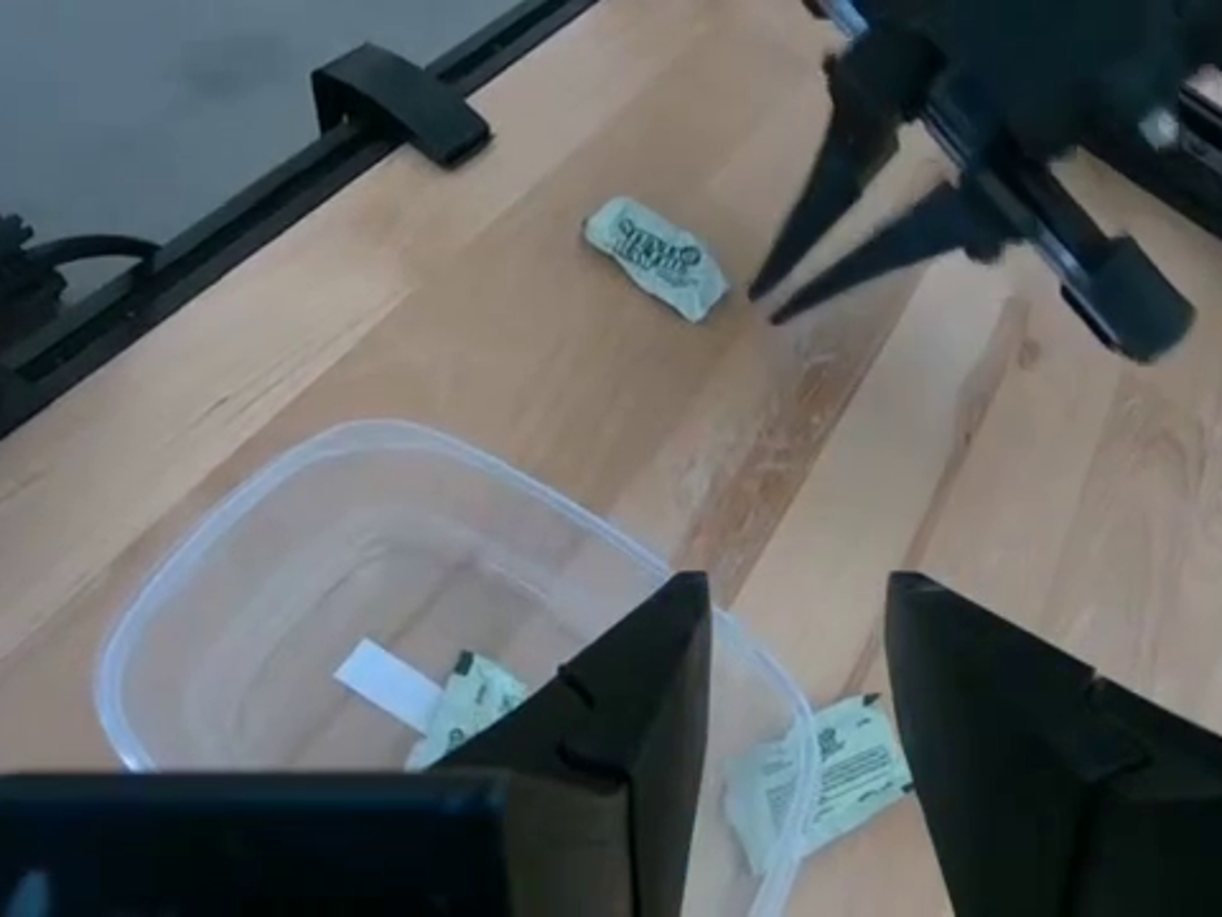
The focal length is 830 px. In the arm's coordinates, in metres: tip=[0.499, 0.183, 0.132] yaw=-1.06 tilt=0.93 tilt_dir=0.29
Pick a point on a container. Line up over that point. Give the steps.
Container: pixel (390, 538)
Spot straight below the gripper: (619, 776)
Gap right in the image ~ -0.067 m
Gap up in the image ~ 0.057 m
Image right, in the arm's axes = (cos(yaw), sin(yaw)) = (cos(-1.06), sin(-1.06)) = (0.489, -0.872)
Image up, in the arm's axes = (-sin(yaw), cos(yaw)) = (0.872, 0.489)
Move = gap right * image right + gap up * image up = -0.067 * (0.489, -0.872) + 0.057 * (0.872, 0.489) = (0.017, 0.086) m
Target = tip + move = (0.499, 0.183) + (0.017, 0.086) = (0.516, 0.269) m
Distance to move = sqrt(0.017**2 + 0.086**2) = 0.088 m
Lined up to begin with (within 0.02 m)? 0.088 >= 0.02, so no
